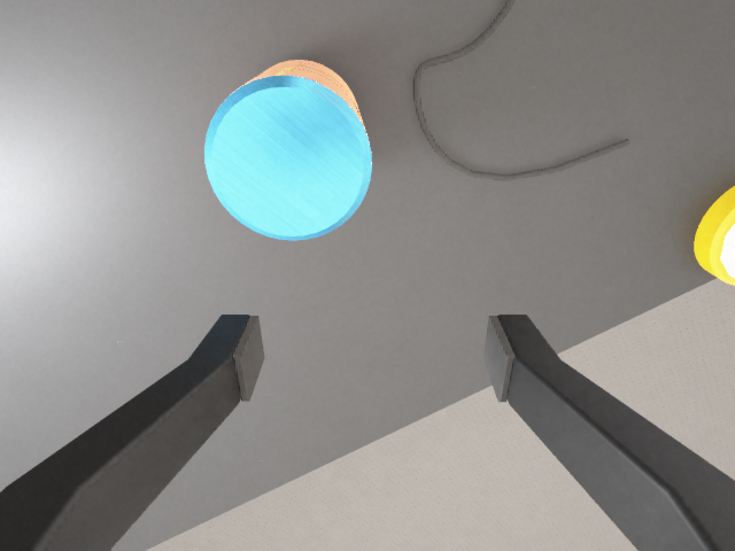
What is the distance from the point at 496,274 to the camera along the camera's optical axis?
359 millimetres

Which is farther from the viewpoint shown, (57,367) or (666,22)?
(57,367)

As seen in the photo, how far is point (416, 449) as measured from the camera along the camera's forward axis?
1.44 metres

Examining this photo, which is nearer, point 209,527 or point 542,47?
point 542,47

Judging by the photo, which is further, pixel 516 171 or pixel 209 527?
pixel 209 527

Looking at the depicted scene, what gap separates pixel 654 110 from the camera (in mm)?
303

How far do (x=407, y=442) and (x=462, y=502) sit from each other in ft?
1.30

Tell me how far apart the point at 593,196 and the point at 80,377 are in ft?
1.45

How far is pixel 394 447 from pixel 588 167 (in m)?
1.28

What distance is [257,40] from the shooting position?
266mm

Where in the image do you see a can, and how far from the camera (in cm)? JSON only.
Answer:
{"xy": [289, 152], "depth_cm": 19.1}

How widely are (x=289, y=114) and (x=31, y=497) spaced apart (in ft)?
0.51

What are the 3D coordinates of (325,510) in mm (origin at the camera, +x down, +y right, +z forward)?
(832, -148, 1565)

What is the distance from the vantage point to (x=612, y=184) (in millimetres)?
327

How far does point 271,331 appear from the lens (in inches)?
14.58

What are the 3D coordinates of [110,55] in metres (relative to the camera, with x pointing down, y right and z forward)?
(-0.132, -0.154, 0.264)

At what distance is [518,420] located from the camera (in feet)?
4.62

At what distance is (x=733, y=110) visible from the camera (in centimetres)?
30.7
